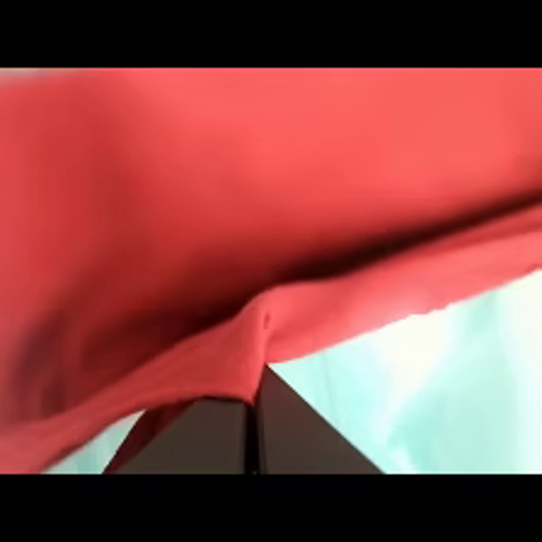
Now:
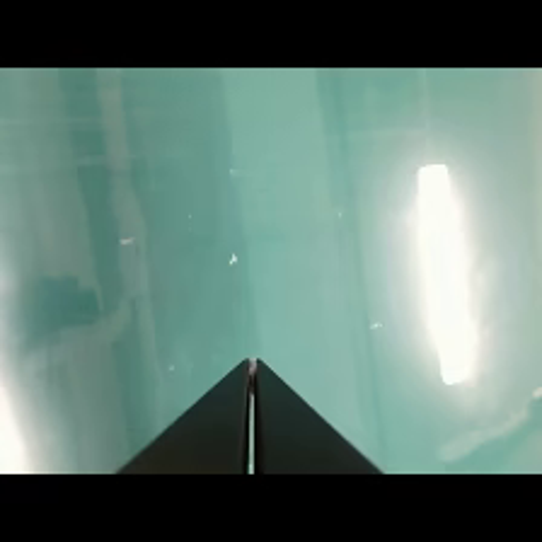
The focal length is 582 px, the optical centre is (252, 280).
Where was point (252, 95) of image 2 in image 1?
out of view
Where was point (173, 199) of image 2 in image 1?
out of view
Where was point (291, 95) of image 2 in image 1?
out of view
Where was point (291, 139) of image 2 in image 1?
out of view
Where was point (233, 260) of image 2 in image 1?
out of view
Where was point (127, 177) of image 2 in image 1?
out of view
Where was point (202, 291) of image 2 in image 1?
out of view
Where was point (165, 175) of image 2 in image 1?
out of view
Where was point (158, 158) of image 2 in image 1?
out of view
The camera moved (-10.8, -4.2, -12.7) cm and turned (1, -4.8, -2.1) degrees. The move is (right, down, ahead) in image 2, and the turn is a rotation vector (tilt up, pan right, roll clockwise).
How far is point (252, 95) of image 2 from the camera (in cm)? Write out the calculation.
Match in image 1: out of view, so can't triangulate
Estimated depth ~ 40.4 cm
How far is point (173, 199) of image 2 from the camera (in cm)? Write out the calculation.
Match in image 1: out of view, so can't triangulate
Estimated depth ~ 38.9 cm
